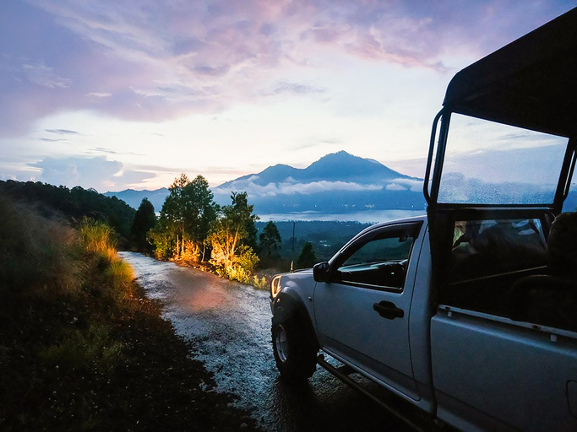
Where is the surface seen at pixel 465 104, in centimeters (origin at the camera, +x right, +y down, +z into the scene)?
(135, -85, 257)

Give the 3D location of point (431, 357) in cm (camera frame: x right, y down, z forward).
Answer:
(98, 98, 233)

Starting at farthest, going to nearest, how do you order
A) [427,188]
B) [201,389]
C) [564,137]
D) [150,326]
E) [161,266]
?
[161,266], [150,326], [201,389], [564,137], [427,188]

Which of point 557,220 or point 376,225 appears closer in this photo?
point 557,220

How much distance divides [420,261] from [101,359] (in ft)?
13.0

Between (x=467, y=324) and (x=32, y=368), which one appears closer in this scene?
(x=467, y=324)

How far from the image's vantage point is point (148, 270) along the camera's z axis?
44.2ft

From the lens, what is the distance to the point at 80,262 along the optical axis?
727 cm

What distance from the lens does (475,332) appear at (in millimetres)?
2010

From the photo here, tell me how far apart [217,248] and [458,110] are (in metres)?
12.4

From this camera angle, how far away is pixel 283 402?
3.80 meters

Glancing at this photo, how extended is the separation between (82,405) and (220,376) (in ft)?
5.39

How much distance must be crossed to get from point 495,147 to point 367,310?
5.76 feet

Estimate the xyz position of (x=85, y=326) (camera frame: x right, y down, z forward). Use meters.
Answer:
(-3.06, 1.67, 5.05)

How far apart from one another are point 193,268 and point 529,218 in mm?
12803

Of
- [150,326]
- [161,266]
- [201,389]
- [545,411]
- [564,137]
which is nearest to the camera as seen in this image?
[545,411]

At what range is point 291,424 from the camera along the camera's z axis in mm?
3368

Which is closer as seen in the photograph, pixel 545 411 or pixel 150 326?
pixel 545 411

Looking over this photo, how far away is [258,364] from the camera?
16.0 ft

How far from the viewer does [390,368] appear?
274 cm

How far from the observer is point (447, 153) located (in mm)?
2543

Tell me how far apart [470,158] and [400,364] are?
1.72m

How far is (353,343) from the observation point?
319 cm
